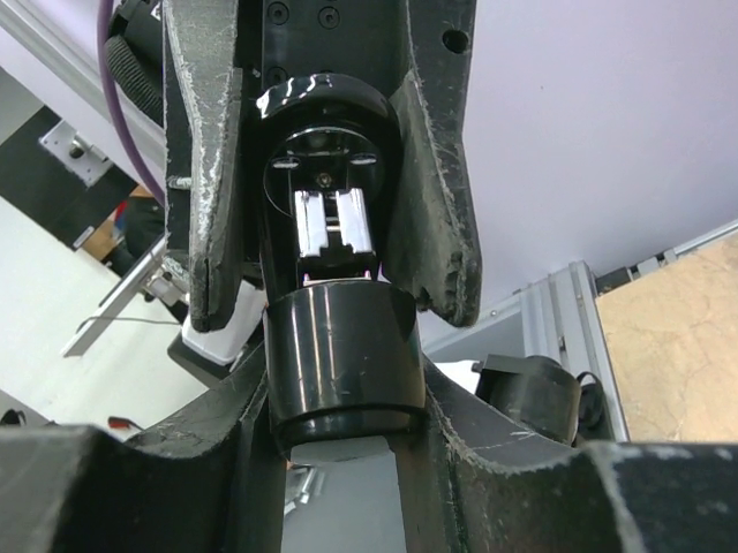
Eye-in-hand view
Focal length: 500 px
| point x=87, y=327 distance to camera (m) | 1.017 |
| camera-to-point x=452, y=144 distance (m) | 0.104 |
| d_depth(point x=617, y=244, point x=291, y=138) (m) | 0.509 |
| depth of point x=708, y=74 (m) | 0.486 |
| point x=692, y=100 depth (from camera) (m) | 0.502 |
| depth reading for point x=702, y=347 (m) | 0.449 |
